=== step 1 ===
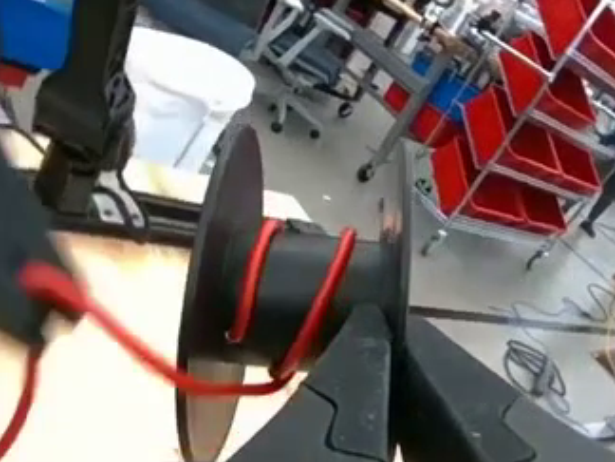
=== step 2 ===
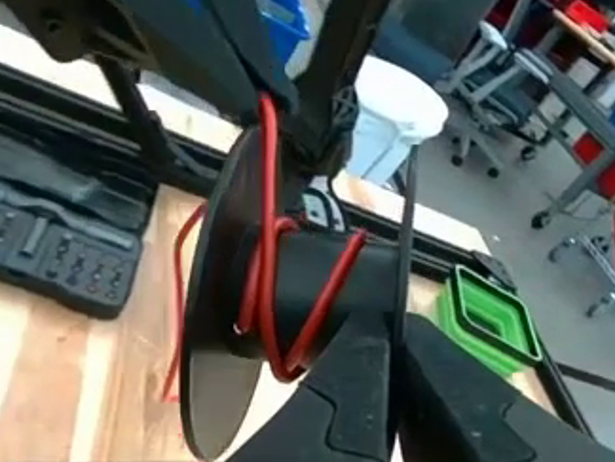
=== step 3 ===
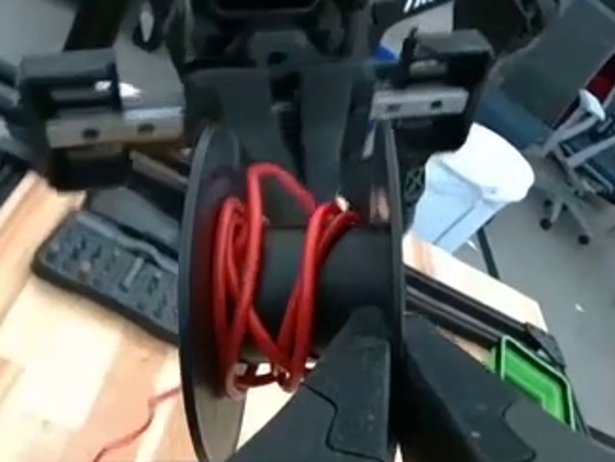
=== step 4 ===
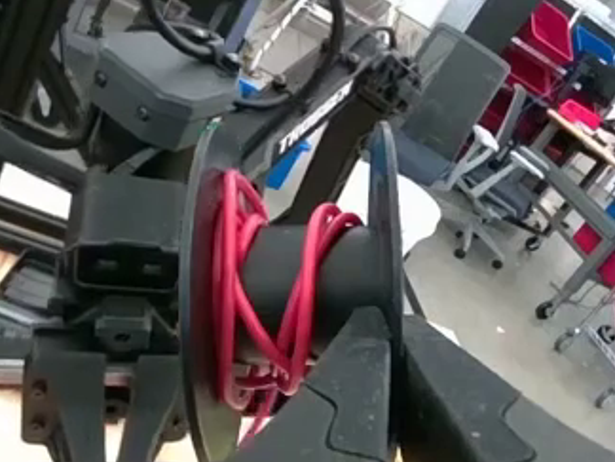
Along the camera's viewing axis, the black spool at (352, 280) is 0.4 feet out.
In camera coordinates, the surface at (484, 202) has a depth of 12.6 feet.
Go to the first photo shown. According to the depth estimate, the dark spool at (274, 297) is 0.4 feet from the camera.
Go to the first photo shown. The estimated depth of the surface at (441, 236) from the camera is 10.9 feet.
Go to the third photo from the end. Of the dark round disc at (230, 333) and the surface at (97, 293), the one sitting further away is the surface at (97, 293).
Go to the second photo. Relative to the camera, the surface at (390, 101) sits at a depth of 6.0 feet.
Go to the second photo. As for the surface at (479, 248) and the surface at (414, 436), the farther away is the surface at (479, 248).
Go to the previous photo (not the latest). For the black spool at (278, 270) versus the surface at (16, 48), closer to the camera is the black spool at (278, 270).
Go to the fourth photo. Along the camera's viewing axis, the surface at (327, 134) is 2.0 feet out.
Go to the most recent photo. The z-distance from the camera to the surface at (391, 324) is 0.3 feet.
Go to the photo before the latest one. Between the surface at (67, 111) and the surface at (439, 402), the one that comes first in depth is the surface at (439, 402).
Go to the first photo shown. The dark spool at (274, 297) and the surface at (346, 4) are 13.8 feet apart.
